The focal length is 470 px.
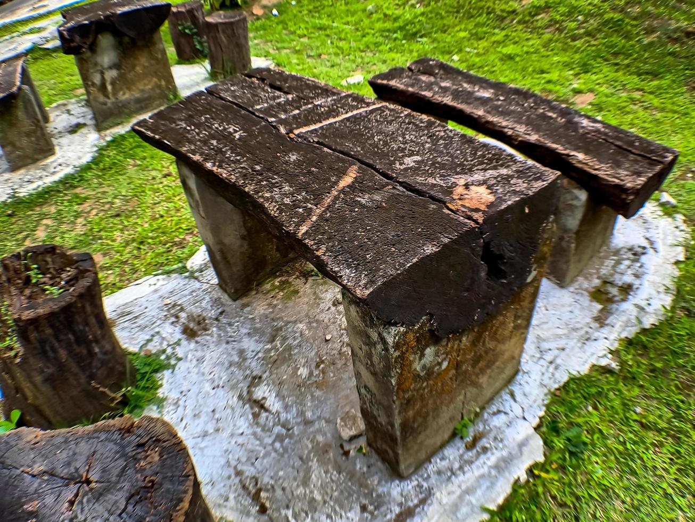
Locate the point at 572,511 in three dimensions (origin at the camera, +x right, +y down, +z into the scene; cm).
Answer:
(93, 104, 193)

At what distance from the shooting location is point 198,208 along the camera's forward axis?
8.95 feet

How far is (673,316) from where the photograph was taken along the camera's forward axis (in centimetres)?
262

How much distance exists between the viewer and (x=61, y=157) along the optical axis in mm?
4832

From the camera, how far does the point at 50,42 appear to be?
754 cm

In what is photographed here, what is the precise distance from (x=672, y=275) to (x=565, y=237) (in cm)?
78

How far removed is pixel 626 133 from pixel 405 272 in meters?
1.94

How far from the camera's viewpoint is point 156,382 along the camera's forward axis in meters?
2.60

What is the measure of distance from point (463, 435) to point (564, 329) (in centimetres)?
92

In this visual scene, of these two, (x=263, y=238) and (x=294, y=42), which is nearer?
(x=263, y=238)

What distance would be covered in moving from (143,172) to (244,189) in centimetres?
312

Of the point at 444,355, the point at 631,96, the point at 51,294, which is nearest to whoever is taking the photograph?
the point at 444,355

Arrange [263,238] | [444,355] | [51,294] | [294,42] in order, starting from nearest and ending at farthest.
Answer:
[444,355] → [51,294] → [263,238] → [294,42]

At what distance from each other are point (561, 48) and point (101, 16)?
492 centimetres

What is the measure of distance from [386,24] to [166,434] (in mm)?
6544

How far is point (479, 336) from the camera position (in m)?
1.93

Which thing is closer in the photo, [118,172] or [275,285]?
[275,285]

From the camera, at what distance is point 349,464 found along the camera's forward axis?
84.6 inches

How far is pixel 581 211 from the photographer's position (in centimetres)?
252

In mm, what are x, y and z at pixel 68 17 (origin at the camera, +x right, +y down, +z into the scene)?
(-2845, -2486, 4758)

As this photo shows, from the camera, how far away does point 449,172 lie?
1784 mm

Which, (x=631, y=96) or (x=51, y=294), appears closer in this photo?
(x=51, y=294)

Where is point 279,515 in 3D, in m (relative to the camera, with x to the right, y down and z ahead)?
(-0.29, 1.10, 2.01)
